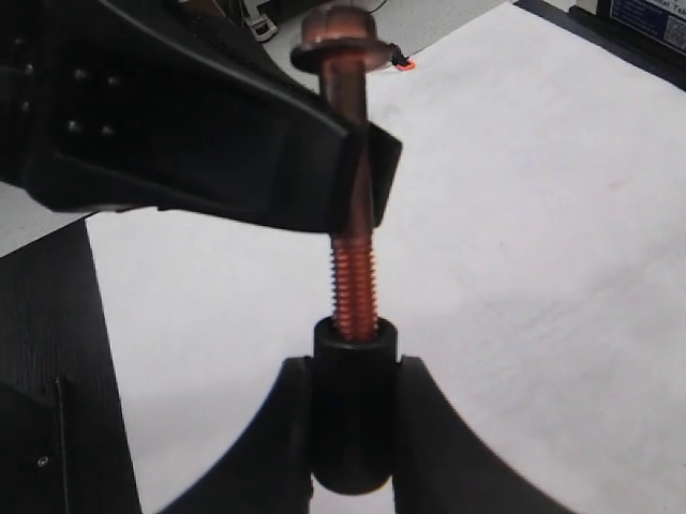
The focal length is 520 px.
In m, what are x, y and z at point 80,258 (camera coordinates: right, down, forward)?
(-0.302, 0.028, 0.600)

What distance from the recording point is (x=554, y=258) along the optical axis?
0.452 meters

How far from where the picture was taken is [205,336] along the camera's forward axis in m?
0.490

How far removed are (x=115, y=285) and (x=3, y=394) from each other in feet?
0.521

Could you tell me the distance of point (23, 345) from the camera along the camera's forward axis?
21.16 inches

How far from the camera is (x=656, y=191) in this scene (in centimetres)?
46.9

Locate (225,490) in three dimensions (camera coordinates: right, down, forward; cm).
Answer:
(-1.6, 3.4, 7.0)

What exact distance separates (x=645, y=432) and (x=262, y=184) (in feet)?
1.179

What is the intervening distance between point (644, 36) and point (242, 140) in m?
0.687

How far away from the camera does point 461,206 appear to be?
0.513 metres

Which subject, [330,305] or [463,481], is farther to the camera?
[330,305]

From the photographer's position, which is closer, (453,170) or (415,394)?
(415,394)

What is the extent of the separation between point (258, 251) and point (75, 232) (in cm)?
25.1

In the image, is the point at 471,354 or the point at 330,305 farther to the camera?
the point at 330,305

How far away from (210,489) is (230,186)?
0.174 feet

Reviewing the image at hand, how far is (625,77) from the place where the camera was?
0.571m

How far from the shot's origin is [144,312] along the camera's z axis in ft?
1.729

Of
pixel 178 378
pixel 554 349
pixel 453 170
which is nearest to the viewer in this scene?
pixel 554 349

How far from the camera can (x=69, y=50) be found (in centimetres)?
9.6

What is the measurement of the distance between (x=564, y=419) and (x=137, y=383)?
0.355 m

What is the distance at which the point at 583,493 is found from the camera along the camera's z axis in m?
0.339

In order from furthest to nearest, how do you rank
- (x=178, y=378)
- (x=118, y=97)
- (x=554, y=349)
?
1. (x=178, y=378)
2. (x=554, y=349)
3. (x=118, y=97)

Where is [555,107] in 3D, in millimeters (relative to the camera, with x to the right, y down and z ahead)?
(224, -136, 567)
